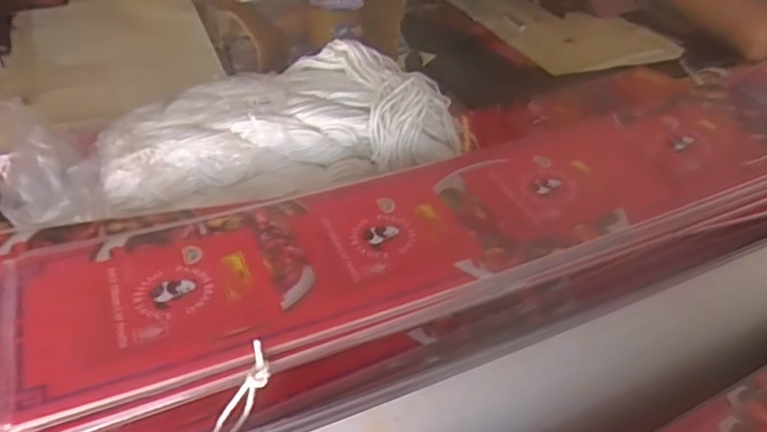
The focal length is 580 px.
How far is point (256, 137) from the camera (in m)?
0.398
